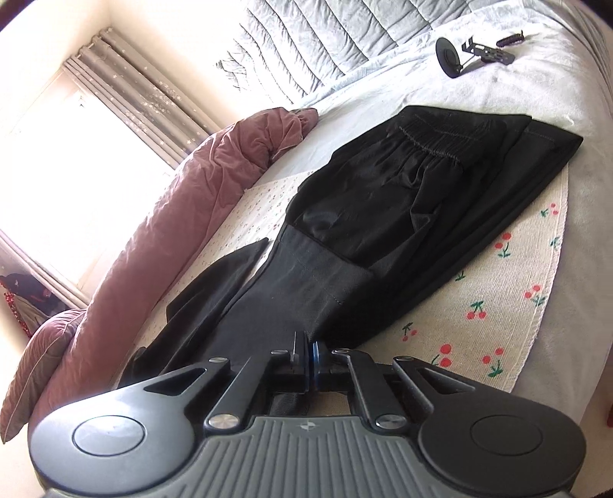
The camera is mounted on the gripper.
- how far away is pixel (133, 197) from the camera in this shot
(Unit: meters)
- About 2.051 meters.
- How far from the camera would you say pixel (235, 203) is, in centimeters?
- Somewhere near 76.4 centimeters.
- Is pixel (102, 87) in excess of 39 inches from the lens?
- yep
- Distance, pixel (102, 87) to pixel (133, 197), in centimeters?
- That's roughly 111.6 centimeters.
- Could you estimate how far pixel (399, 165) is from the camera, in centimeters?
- Its depth is about 24.6 centimeters.
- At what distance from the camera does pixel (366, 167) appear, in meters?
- The camera is 0.292 meters from pixel (366, 167).
